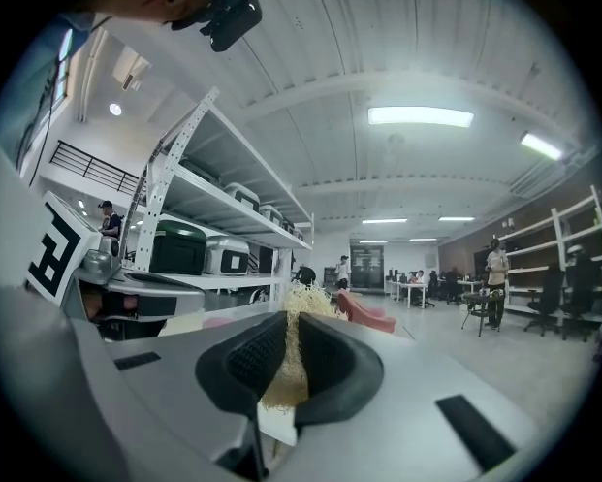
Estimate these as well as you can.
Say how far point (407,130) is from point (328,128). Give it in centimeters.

Just about 106.8 centimeters.

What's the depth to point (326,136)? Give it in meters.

It's about 1.782 meters away.

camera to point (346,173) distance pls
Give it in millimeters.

The camera is 2523 millimeters from point (346,173).

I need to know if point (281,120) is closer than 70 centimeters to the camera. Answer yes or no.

No

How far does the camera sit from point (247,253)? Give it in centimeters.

About 102.4 centimeters.

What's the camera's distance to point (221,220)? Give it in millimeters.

About 1069 millimeters from the camera.

